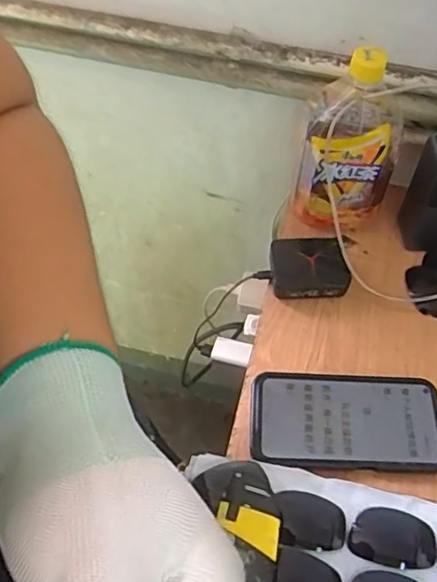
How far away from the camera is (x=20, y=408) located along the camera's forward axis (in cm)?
23.1

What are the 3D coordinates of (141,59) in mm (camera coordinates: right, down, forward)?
(-79, -242, 594)

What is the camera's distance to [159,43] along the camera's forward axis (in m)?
0.578

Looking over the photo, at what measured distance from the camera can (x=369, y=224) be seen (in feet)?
2.025

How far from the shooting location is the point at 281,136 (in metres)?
0.647

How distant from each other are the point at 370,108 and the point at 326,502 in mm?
385

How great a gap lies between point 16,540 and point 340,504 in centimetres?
24.2

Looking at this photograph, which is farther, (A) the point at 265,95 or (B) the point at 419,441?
(A) the point at 265,95

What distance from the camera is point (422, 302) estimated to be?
57.9cm

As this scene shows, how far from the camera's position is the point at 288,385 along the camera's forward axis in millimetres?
517

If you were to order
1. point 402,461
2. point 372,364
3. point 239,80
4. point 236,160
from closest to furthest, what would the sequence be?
point 402,461, point 372,364, point 239,80, point 236,160

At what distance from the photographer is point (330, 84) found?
54.4 centimetres

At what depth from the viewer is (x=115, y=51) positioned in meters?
0.594

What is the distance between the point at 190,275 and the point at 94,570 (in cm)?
80.0

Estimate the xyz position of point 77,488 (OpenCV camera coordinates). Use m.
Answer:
(-0.045, 0.064, 0.198)

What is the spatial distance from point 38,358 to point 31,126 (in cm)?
14.9

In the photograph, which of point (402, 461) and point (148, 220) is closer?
point (402, 461)

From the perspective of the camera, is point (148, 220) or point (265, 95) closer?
point (265, 95)

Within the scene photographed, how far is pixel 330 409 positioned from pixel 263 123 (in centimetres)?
32.5

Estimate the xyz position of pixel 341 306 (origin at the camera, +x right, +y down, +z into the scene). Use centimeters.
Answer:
(12.5, 1.4, 57.4)

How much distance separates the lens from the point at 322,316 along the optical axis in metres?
0.570

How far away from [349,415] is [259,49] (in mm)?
360

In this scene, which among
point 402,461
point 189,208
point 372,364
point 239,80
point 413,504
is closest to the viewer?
point 413,504
